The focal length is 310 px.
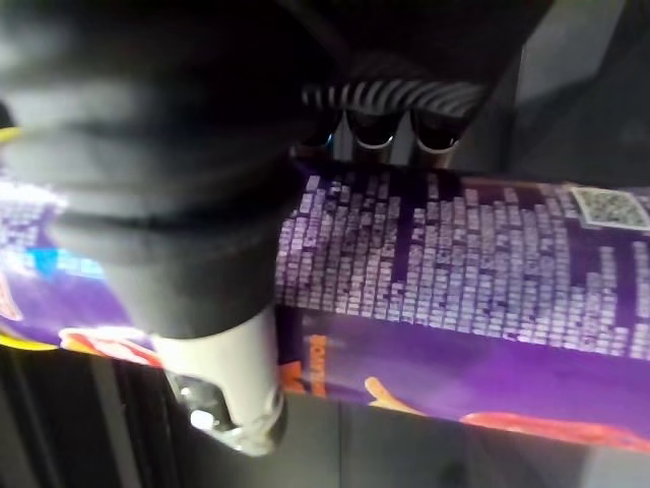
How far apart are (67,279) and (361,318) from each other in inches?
3.39

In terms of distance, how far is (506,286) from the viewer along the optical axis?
79 mm

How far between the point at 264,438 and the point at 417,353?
2.05 inches

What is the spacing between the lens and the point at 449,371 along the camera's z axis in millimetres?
81

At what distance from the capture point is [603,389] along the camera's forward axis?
0.251ft

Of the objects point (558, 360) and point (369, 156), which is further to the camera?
point (369, 156)

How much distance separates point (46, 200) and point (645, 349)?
0.546ft

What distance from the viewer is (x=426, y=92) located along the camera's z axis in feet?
0.222

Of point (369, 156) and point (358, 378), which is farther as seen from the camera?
point (369, 156)

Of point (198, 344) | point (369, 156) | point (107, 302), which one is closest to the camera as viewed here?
point (198, 344)

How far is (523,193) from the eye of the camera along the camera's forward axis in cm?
8.4

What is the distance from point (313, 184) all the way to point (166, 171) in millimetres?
49

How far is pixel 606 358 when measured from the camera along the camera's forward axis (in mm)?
75

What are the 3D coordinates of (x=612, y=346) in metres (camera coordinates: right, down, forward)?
(0.073, 0.022, 0.075)

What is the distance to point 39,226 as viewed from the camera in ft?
0.295

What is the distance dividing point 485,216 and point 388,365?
48mm

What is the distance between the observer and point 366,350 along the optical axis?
0.270 feet

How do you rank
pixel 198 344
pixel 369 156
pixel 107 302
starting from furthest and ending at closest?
1. pixel 369 156
2. pixel 107 302
3. pixel 198 344

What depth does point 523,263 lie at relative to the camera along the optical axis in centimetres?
7.9

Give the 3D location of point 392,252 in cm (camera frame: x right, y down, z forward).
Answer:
(2.0, -0.1, 8.0)

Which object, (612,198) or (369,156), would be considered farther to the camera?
(369,156)

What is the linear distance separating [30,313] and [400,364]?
0.379 ft

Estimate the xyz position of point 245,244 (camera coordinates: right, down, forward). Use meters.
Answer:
(-0.012, -0.002, 0.054)
